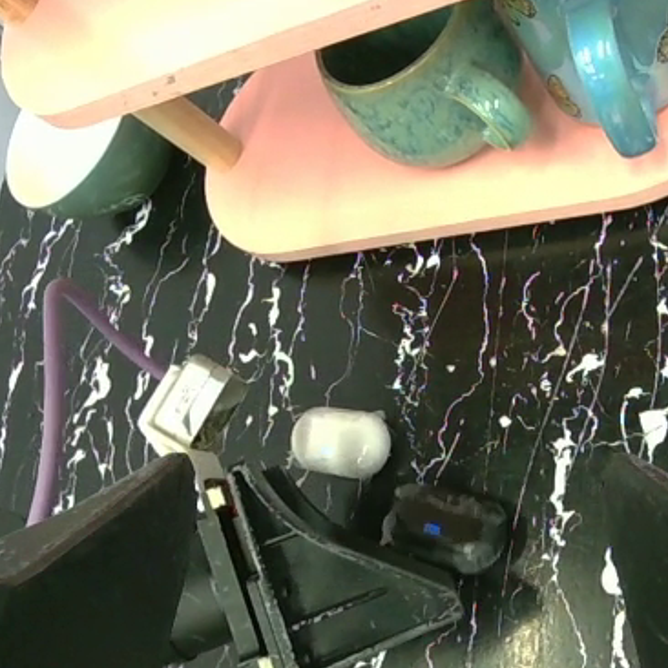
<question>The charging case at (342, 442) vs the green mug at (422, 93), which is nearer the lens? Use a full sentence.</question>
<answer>Comparing the charging case at (342, 442) and the green mug at (422, 93), the smaller distance from the camera belongs to the green mug.</answer>
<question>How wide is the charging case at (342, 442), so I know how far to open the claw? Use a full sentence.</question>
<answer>Side to side, the width of the charging case at (342, 442) is about 1.5 inches.</answer>
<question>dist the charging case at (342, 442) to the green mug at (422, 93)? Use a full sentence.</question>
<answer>Going straight from the charging case at (342, 442) to the green mug at (422, 93) covers 7.8 inches.</answer>
